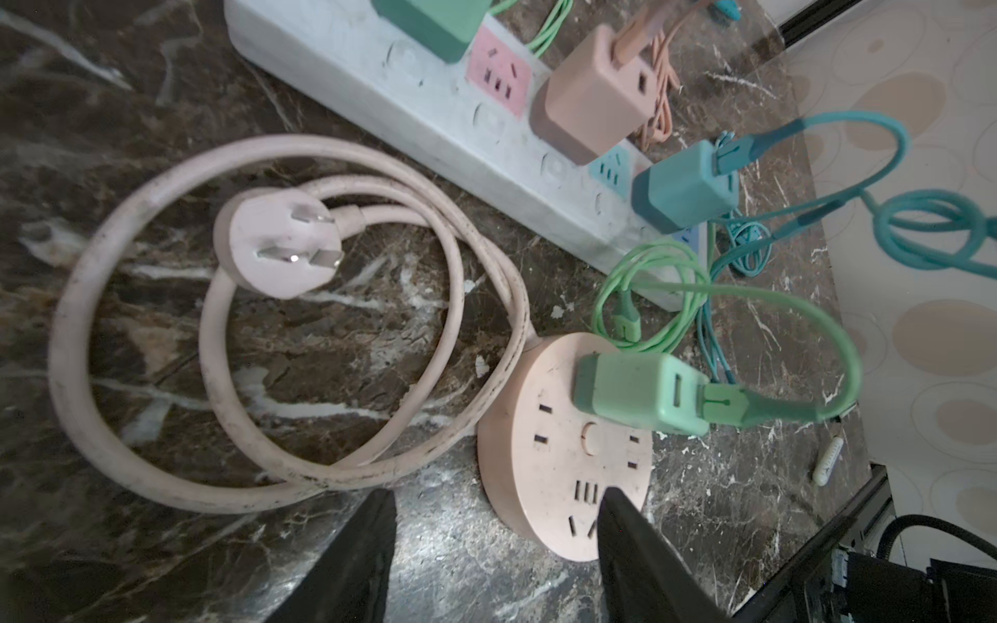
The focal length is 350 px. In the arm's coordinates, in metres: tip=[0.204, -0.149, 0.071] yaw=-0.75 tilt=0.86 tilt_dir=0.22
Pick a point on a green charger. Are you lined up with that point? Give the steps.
Green charger: at (626, 393)
Spot straight below the gripper: (423, 479)
Offset right in the image ≈ 0.072 m
Offset up in the image ≈ 0.029 m
Image right, in the arm's axes = (cos(yaw), sin(yaw)) = (cos(-0.75), sin(-0.75)) = (0.732, -0.682)
Image up, in the arm's axes = (-sin(yaw), cos(yaw)) = (0.682, 0.732)
Move = offset right * image right + offset up * image up = 0.072 * (0.732, -0.682) + 0.029 * (0.682, 0.732) = (0.072, -0.028) m
Target = tip + move = (0.204, -0.149) + (0.072, -0.028) = (0.276, -0.177) m
Length of the move = sqrt(0.072^2 + (-0.028)^2) = 0.077 m
Lined up (within 0.02 m)? 0.077 >= 0.02, so no
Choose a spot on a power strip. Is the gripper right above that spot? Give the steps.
Power strip: at (346, 70)
Spot straight below the gripper: (423, 479)
Offset right in the image ≈ -0.040 m
Offset up in the image ≈ 0.142 m
Image right, in the arm's axes = (cos(yaw), sin(yaw)) = (cos(-0.75), sin(-0.75)) = (0.732, -0.682)
Image up, in the arm's axes = (-sin(yaw), cos(yaw)) = (0.682, 0.732)
Move = offset right * image right + offset up * image up = -0.040 * (0.732, -0.682) + 0.142 * (0.682, 0.732) = (0.068, 0.131) m
Target = tip + move = (0.204, -0.149) + (0.068, 0.131) = (0.272, -0.018) m
Length of the move = sqrt(0.068^2 + 0.131^2) = 0.148 m
Lined up (within 0.02 m)? 0.148 >= 0.02, so no
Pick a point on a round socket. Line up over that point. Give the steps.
Round socket: at (561, 458)
Spot straight below the gripper: (423, 479)
Offset right in the image ≈ 0.064 m
Offset up in the image ≈ 0.001 m
Image right, in the arm's axes = (cos(yaw), sin(yaw)) = (cos(-0.75), sin(-0.75)) = (0.732, -0.682)
Image up, in the arm's axes = (-sin(yaw), cos(yaw)) = (0.682, 0.732)
Move = offset right * image right + offset up * image up = 0.064 * (0.732, -0.682) + 0.001 * (0.682, 0.732) = (0.048, -0.043) m
Target = tip + move = (0.204, -0.149) + (0.048, -0.043) = (0.252, -0.192) m
Length of the move = sqrt(0.048^2 + (-0.043)^2) = 0.064 m
Lined up already (within 0.02 m)? 0.064 >= 0.02, so no
